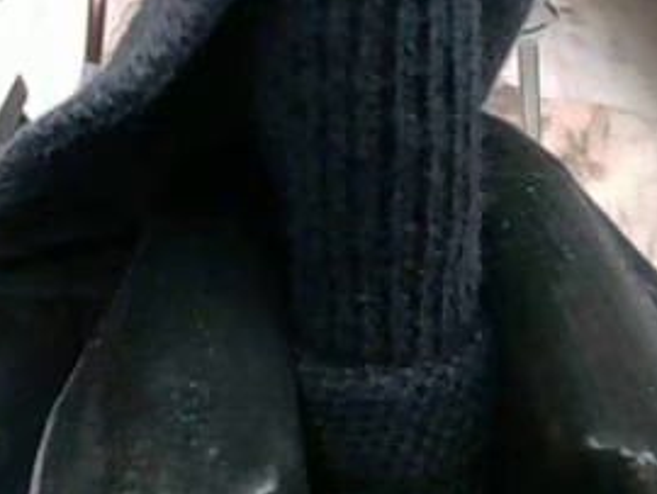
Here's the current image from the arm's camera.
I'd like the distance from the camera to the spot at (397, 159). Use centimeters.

6.0 cm.

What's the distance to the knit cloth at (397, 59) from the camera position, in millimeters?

59 mm.

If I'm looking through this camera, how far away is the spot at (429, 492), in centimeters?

6.6 cm.

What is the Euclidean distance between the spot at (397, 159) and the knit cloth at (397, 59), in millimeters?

6 mm.

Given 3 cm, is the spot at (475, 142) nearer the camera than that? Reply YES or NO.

NO.

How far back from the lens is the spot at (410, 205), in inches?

2.4 in.

